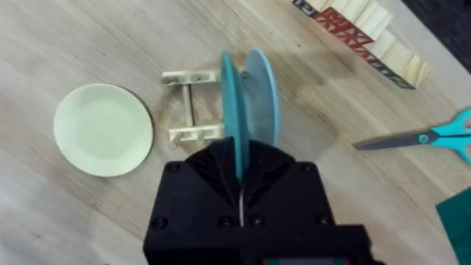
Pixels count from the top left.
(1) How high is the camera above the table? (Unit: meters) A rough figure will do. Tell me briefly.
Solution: The camera is 0.34 m above the table.
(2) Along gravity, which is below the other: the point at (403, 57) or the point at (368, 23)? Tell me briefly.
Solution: Of the point at (403, 57) and the point at (368, 23), the point at (403, 57) is lower.
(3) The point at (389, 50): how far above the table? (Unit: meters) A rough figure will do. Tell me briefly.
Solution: Relative to the table, the height of the point at (389, 50) is 0.03 m.
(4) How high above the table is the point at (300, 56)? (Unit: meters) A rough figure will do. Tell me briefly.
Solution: Relative to the table, the height of the point at (300, 56) is 0.00 m.
